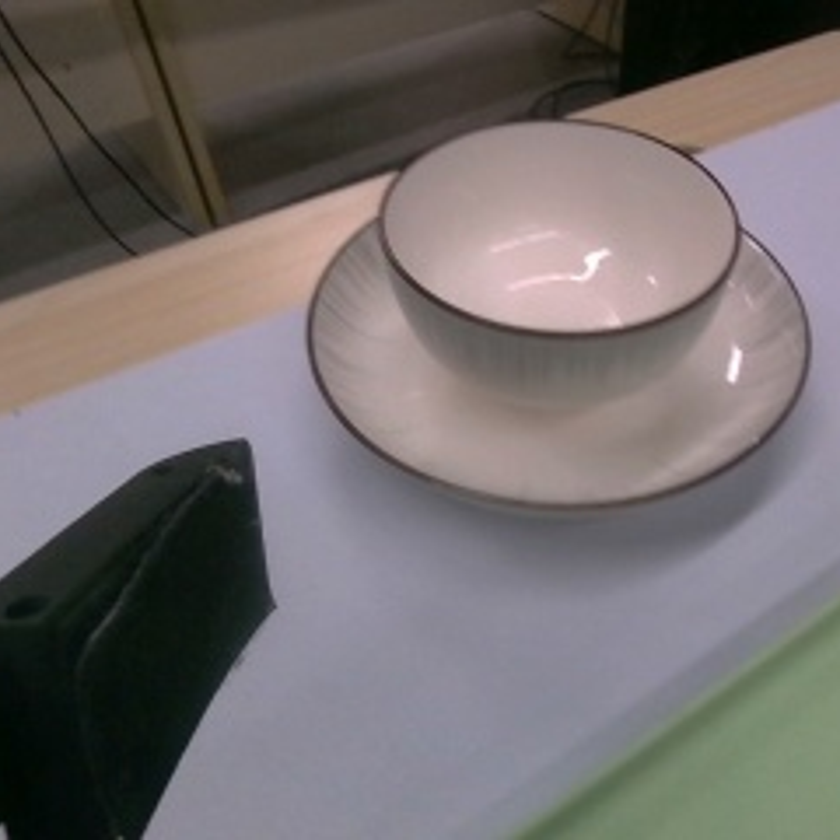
the bowl at pixel (561, 225) width - 111 mm
true distance the saucer at pixel (628, 449) to the bowl at pixel (561, 225) - 90 mm
